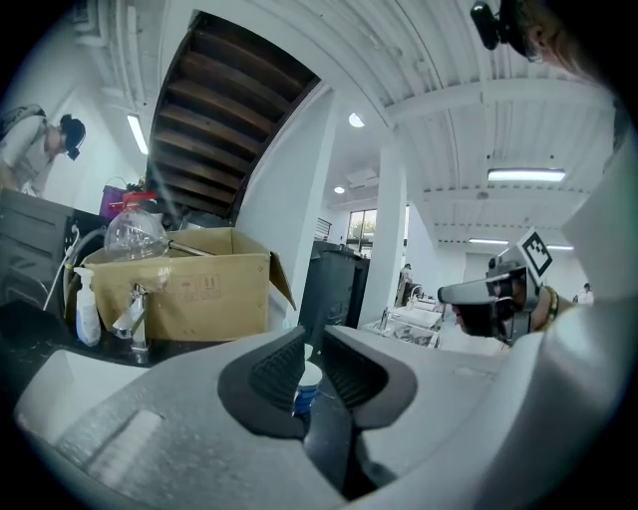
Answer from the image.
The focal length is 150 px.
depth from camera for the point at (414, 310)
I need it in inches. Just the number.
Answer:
65.5
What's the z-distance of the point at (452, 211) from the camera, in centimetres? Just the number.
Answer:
277.0
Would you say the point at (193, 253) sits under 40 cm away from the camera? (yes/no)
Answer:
no
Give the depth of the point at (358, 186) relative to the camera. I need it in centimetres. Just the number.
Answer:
586.0
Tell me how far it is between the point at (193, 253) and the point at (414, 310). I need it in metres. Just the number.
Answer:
2.223
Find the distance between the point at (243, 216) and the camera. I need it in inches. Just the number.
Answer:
75.7
